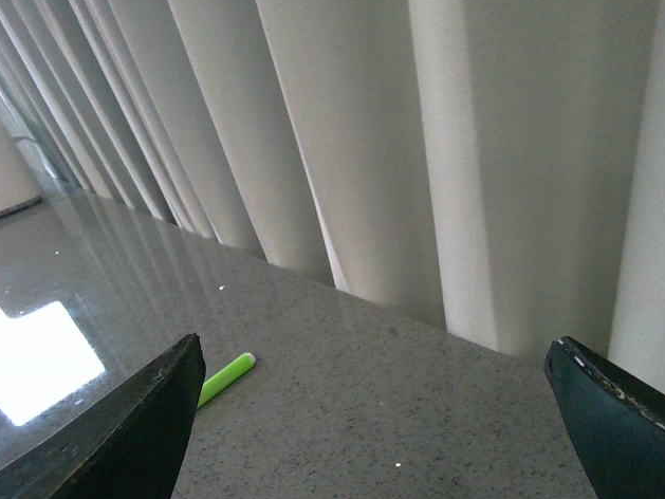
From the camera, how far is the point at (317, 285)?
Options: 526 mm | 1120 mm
526 mm
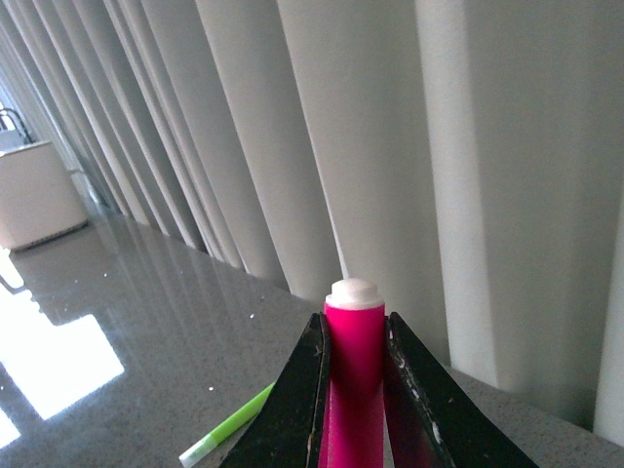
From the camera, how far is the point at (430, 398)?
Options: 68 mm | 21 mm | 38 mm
68 mm
